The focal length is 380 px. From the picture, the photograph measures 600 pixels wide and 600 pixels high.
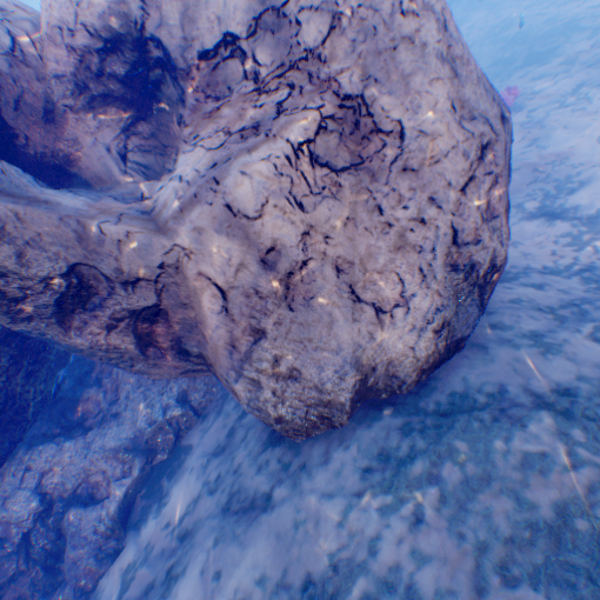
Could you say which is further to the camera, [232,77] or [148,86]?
[148,86]

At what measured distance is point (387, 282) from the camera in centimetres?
379

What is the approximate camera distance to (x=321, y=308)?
12.4ft

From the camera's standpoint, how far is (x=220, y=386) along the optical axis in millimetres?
6613

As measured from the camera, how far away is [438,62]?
363cm

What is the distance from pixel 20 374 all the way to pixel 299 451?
393cm

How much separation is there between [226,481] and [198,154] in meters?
3.75

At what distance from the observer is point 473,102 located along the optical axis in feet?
12.5

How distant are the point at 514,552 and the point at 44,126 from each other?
6332 millimetres

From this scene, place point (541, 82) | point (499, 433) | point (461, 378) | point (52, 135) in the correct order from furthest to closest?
point (541, 82) > point (52, 135) > point (461, 378) > point (499, 433)

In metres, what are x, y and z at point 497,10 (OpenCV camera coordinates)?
(9.04, -13.31, 16.75)

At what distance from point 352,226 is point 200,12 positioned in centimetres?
292

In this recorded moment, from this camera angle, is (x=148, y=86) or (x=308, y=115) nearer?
(x=308, y=115)

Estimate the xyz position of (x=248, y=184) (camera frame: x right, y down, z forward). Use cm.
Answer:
(-47, -107, 345)

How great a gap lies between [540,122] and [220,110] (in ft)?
29.9

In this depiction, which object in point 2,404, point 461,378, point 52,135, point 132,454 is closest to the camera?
point 461,378

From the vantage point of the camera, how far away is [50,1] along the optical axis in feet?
13.8

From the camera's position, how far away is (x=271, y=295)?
3768 millimetres

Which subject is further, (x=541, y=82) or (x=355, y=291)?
(x=541, y=82)

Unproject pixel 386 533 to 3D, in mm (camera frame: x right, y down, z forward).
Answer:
(715, 1919, 3151)

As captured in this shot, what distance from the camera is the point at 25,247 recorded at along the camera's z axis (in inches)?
144

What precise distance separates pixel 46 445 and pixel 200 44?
6.14 m

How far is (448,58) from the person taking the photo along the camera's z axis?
3693mm
